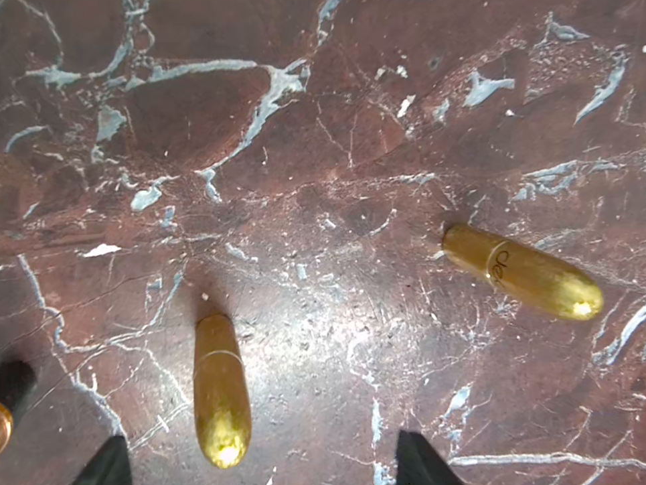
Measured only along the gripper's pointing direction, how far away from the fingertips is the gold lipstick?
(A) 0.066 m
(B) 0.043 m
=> B
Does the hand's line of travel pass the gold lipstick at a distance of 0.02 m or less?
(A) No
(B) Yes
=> A
